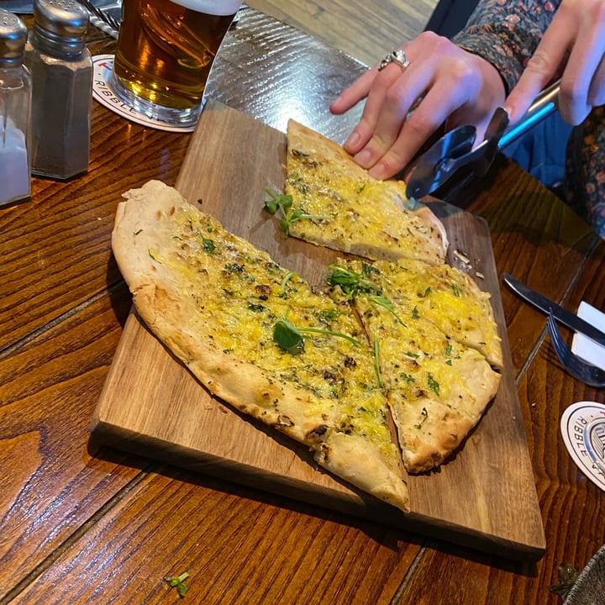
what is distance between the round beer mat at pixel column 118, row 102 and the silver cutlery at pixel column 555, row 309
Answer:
39.4 centimeters
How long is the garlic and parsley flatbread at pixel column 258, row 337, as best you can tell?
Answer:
25.9 centimeters
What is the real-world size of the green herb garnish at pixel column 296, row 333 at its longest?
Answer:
5.6 centimeters
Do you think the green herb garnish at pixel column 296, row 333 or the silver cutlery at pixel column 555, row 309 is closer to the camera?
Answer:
The green herb garnish
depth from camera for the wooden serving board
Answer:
57.4 centimeters
